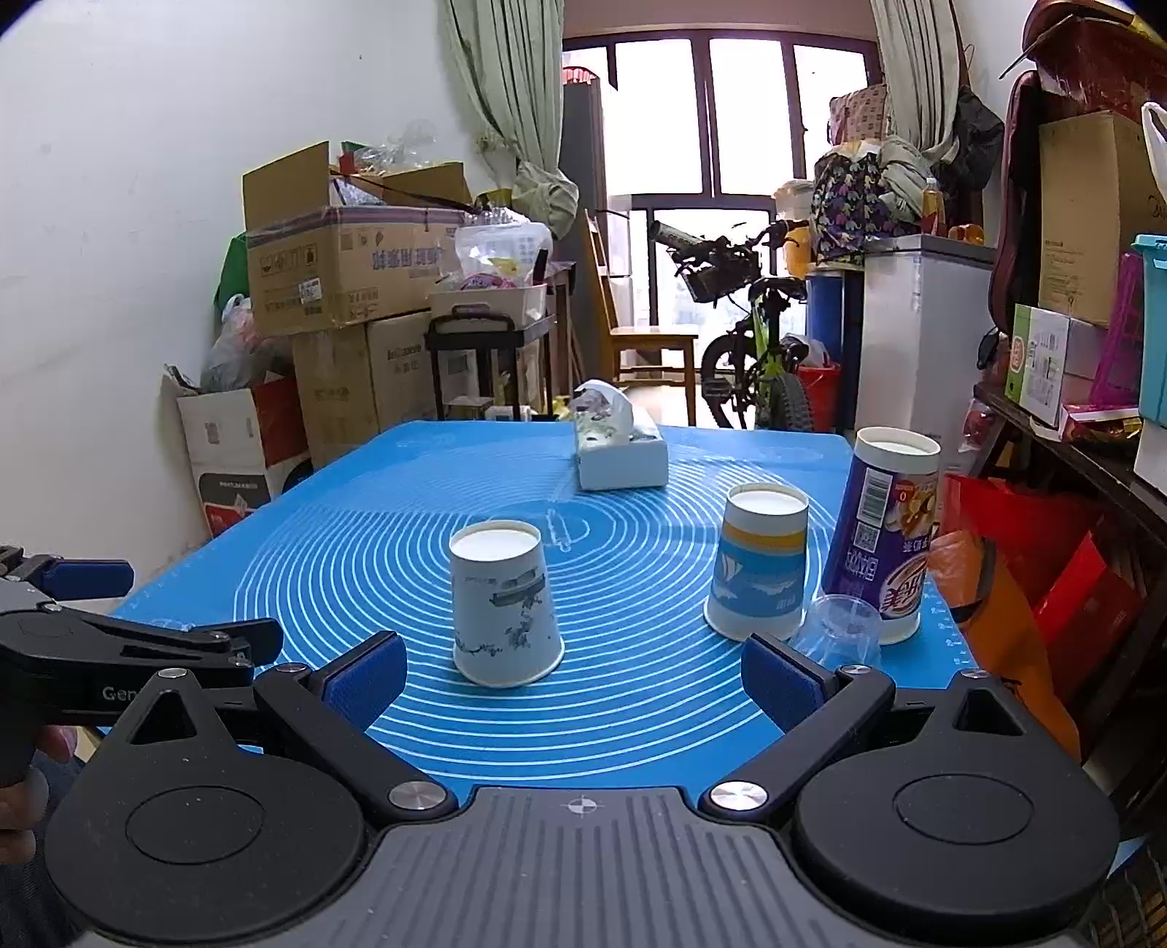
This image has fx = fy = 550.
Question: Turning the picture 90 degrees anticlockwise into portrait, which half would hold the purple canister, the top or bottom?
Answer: top

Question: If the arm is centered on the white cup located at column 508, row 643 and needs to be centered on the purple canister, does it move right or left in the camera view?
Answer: right

